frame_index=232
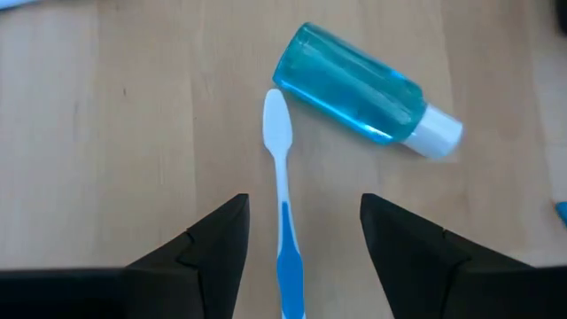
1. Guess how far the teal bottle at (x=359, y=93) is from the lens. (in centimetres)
approximately 13.2 cm
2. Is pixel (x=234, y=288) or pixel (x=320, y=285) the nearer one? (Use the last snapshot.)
pixel (x=234, y=288)
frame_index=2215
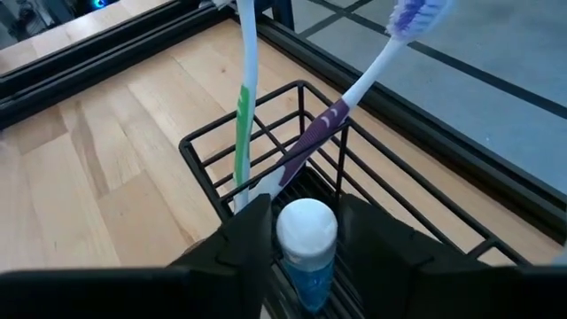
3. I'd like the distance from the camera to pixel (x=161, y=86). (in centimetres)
approximately 32.5 cm
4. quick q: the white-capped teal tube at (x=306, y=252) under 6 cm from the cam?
no
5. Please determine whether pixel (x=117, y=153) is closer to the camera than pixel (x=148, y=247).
no
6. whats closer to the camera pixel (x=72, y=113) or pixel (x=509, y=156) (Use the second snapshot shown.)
pixel (x=72, y=113)
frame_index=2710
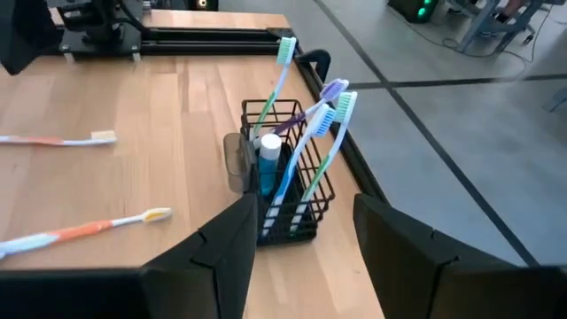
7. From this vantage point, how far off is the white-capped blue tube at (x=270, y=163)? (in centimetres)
approximately 32.8 cm
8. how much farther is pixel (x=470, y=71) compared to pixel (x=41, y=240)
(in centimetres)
approximately 223.0 cm
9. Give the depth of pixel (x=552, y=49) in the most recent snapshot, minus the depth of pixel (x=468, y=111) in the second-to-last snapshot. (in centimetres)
187.9 cm
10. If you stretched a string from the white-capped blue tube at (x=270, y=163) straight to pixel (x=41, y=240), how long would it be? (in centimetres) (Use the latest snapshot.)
approximately 25.5 cm
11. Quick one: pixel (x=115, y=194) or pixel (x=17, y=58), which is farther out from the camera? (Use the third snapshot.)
pixel (x=115, y=194)
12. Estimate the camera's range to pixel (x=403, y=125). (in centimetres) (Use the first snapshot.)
approximately 13.1 cm
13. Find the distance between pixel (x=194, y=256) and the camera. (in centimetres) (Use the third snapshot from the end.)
approximately 6.1 cm
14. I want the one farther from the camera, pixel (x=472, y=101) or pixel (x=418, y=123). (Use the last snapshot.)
pixel (x=472, y=101)
